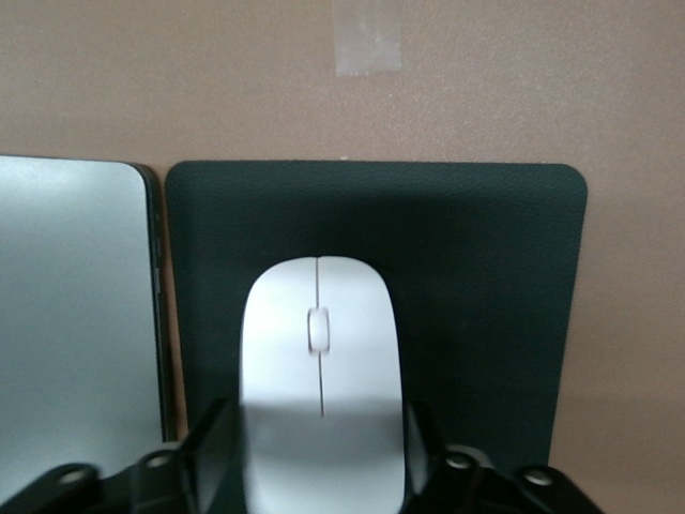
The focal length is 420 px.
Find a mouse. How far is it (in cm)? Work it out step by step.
Pixel: (319, 352)
Edges: (240, 389), (401, 383)
Apparent size = sqrt((401 - 240)^2 + (389 - 383)^2) = 161 px
True size: about 5.4 cm
Depth = focal length * true size / apparent size = 420 * 5.4 / 161 = 14.1 cm
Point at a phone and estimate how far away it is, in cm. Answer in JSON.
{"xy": [87, 396], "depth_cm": 18.6}
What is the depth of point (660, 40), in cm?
13.9
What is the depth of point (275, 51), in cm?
15.5
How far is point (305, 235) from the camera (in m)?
0.17
